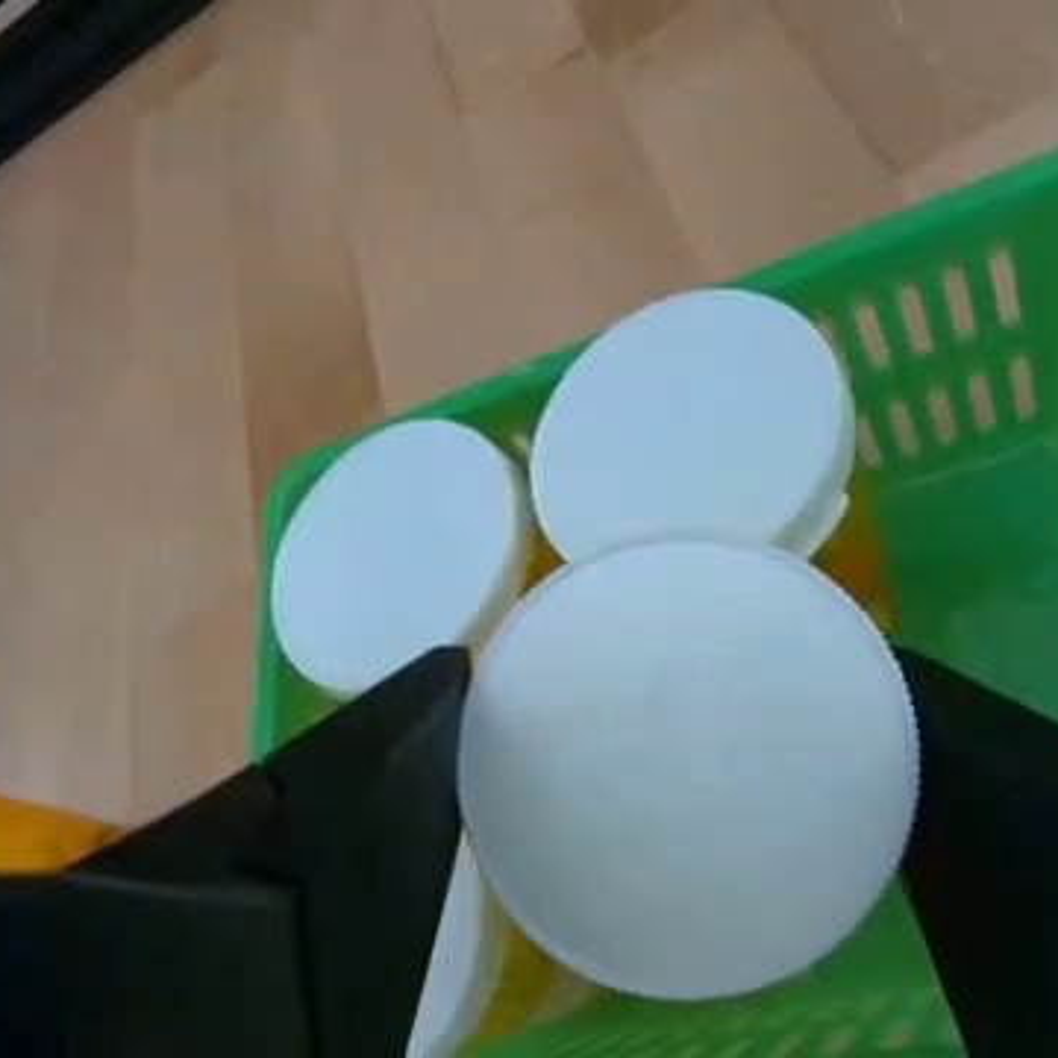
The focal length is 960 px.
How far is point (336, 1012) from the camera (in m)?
0.062
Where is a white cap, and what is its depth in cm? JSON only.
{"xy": [686, 774], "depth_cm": 8.5}
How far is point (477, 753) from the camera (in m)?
0.090
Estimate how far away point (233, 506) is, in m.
0.276
